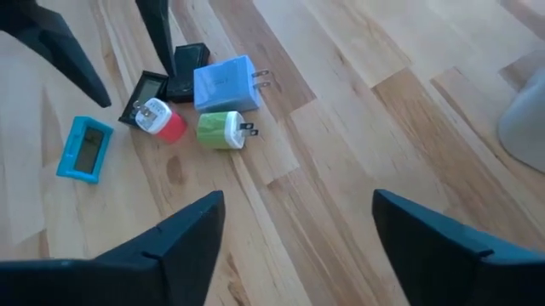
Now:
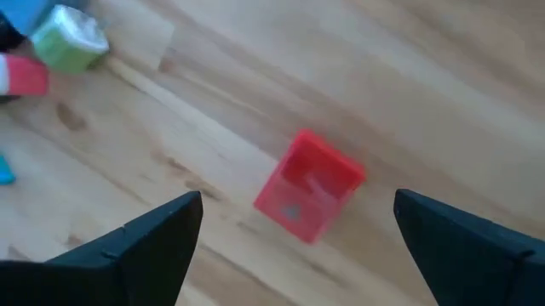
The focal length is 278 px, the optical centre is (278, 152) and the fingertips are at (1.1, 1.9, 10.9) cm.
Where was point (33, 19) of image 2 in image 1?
[211, 105]
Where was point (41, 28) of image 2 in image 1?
[213, 114]
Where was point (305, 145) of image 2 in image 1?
out of view
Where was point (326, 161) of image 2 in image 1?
out of view
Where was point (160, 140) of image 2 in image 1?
[232, 236]
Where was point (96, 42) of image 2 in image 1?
[238, 141]
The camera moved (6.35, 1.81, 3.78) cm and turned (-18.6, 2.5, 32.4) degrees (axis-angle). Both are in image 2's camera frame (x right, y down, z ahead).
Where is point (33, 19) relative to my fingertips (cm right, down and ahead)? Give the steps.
Match in image 1: (211, 105)
Lens distortion: small
With the camera's turn undone = (211, 105) rotated by (18.6, -2.5, -32.4) degrees = (149, 61)
Disparity in x = 149 - 33 = 116 px
Pixels from centre = 149 - 278 = -129 px
Depth = (focal length * move right - pixels from centre * move ahead) / disparity = (278 * 6.35 - (-129) * 3.78) / 116 = (1765.3 - (-487.62)) / 116 = 2252.92 / 116 = 19.4 cm
Right of the camera ≈ -17.3 cm
Down from the camera ≈ -9.5 cm
From the fingertips = (right, down, depth) - fingertips = (-17.3, -9.5, 19.4) - (1.1, 1.9, 10.9) = (-18.4, -11.4, 8.5) cm
Would closing now pinch that exact spot? no
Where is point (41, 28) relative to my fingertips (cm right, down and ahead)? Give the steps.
Match in image 1: (213, 114)
Lens distortion: small
With the camera's turn undone = (213, 114) rotated by (18.6, -2.5, -32.4) degrees = (157, 69)
Disparity in x = 157 - 41 = 116 px
Pixels from centre = 157 - 278 = -121 px
Depth = (focal length * move right - pixels from centre * move ahead) / disparity = (278 * 6.35 - (-121) * 3.78) / 116 = (1765.3 - (-457.38)) / 116 = 2222.68 / 116 = 19.2 cm
Right of the camera ≈ -16.6 cm
Down from the camera ≈ -8.7 cm
From the fingertips = (right, down, depth) - fingertips = (-16.6, -8.7, 19.2) - (1.1, 1.9, 10.9) = (-17.7, -10.6, 8.3) cm
Would closing now pinch that exact spot? no
